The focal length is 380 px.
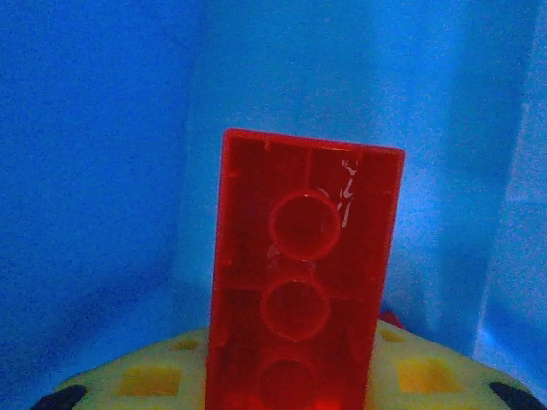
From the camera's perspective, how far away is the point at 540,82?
0.13 metres

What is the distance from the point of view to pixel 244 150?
0.06 meters

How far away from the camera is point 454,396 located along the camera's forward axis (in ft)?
0.19

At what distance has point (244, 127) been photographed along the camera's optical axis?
0.485 ft

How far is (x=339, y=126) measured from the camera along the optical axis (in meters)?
0.14

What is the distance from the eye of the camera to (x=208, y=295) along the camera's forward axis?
6.11 inches

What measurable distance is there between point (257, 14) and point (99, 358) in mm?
127

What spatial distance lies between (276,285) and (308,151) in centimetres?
2.4

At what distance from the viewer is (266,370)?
0.07 m

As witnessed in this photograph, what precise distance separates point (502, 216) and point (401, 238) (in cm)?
3.9

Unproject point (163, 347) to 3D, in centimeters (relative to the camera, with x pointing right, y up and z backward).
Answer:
(-2.2, -2.9, -7.7)

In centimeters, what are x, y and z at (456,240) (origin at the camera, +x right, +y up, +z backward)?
(7.1, -1.4, -14.5)

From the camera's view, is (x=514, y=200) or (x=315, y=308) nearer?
(x=315, y=308)

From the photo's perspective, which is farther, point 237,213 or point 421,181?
point 421,181

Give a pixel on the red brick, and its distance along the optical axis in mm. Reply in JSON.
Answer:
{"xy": [302, 277], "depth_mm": 66}

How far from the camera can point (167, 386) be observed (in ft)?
0.24
